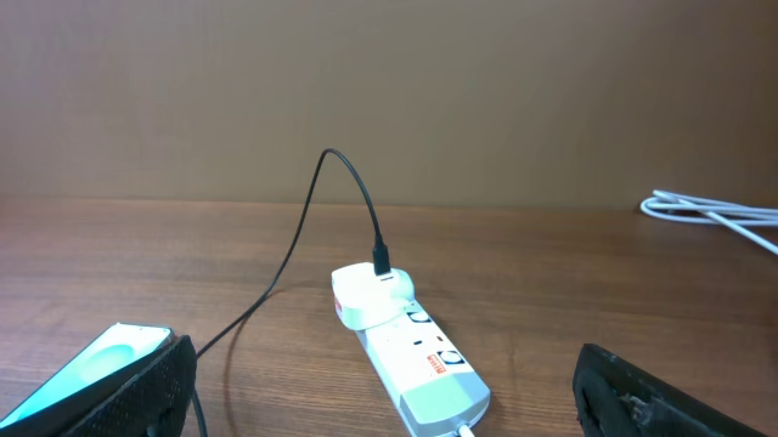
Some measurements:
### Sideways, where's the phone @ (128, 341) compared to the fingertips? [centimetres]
It comes to 23.7cm left.

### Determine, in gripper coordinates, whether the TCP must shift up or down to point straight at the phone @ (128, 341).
Move the gripper down.

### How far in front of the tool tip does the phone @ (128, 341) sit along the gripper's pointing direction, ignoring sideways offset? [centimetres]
20.5cm in the pointing direction.

